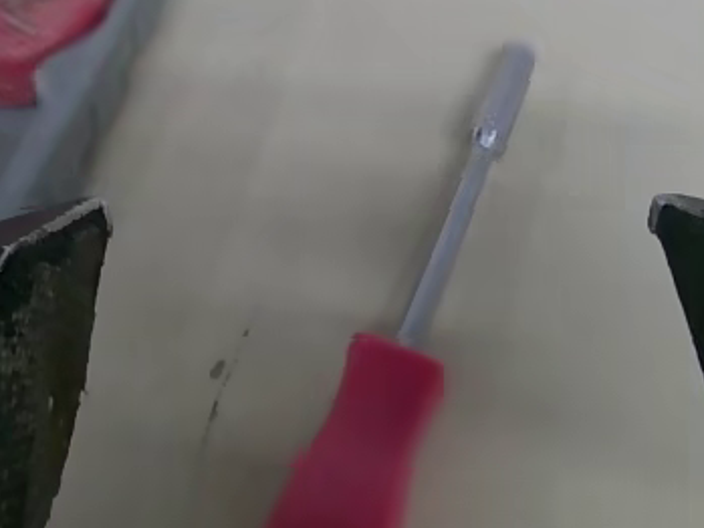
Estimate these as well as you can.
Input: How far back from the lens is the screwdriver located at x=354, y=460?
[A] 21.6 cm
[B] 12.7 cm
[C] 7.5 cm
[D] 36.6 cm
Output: [B] 12.7 cm
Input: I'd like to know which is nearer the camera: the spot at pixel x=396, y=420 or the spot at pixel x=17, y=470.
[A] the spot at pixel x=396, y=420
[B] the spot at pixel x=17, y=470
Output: [B] the spot at pixel x=17, y=470
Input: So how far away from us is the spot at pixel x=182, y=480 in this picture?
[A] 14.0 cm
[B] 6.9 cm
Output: [A] 14.0 cm
